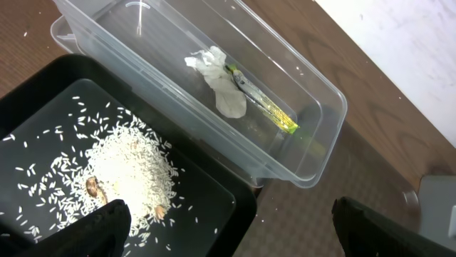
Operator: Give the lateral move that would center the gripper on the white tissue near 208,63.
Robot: left: 2.7 cm
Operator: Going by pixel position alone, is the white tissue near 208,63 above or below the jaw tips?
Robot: above
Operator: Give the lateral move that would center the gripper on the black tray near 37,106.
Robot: left: 20.5 cm
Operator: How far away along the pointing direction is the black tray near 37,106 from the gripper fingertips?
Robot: 15.9 cm
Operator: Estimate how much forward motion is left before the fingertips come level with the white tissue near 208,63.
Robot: 23.4 cm
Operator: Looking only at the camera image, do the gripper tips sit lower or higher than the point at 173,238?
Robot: higher
